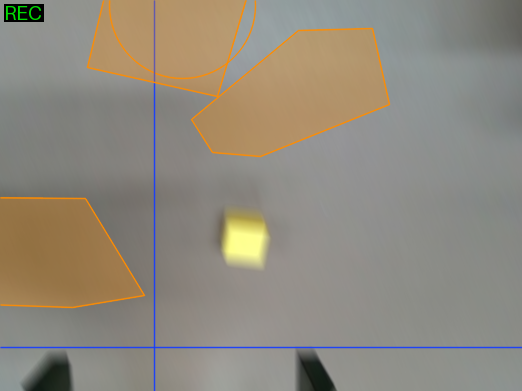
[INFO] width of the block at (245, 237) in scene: 5 cm
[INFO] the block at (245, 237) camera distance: 49 cm
